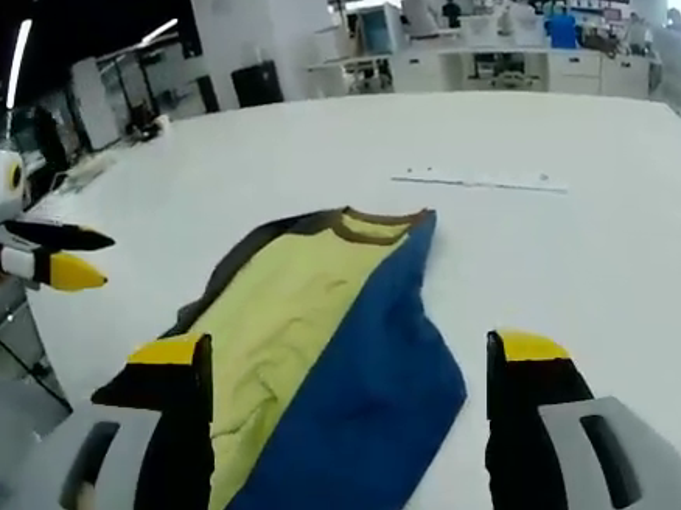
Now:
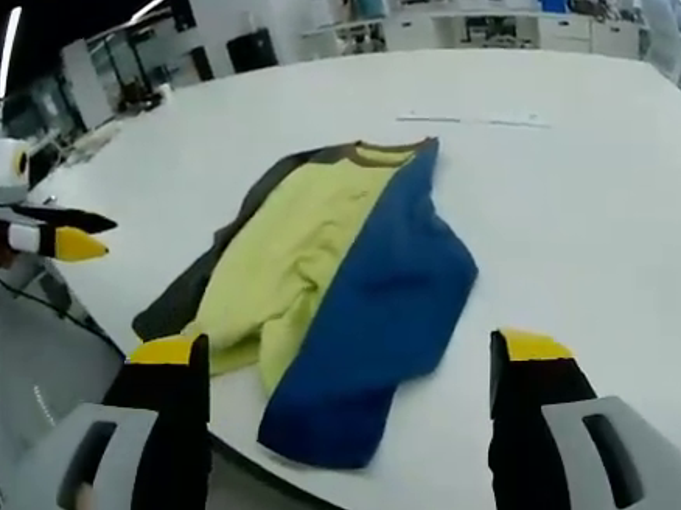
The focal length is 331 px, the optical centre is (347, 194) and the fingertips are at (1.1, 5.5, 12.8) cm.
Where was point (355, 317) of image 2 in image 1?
[321, 440]
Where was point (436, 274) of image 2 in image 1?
[415, 399]
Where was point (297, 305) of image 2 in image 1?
[253, 421]
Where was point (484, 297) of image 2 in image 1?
[469, 421]
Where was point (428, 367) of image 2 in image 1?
out of view
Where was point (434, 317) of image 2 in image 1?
[408, 452]
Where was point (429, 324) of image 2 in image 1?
[402, 460]
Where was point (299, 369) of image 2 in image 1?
[246, 501]
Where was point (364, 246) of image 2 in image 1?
[339, 350]
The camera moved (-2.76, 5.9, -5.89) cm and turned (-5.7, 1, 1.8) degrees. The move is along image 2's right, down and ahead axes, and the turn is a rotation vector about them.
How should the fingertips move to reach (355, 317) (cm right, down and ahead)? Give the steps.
In image 1: (321, 440)
Lens distortion: too large to triangulate
Depth: about 24.9 cm
Right of the camera: about 0.6 cm
Down from the camera: about 9.8 cm
Offset = (right, down, depth) - fingertips = (0.6, 9.8, 24.9) - (1.1, 5.5, 12.8) = (-0.5, 4.3, 12.1) cm
Between the fingers? no
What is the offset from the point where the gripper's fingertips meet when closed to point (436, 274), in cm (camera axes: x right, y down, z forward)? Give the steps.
In image 1: (415, 399)
Lens distortion: too large to triangulate
Depth: about 28.2 cm
Right of the camera: about 7.9 cm
Down from the camera: about 7.1 cm
Offset = (right, down, depth) - fingertips = (7.9, 7.1, 28.2) - (1.1, 5.5, 12.8) = (6.8, 1.6, 15.4) cm
Between the fingers? no
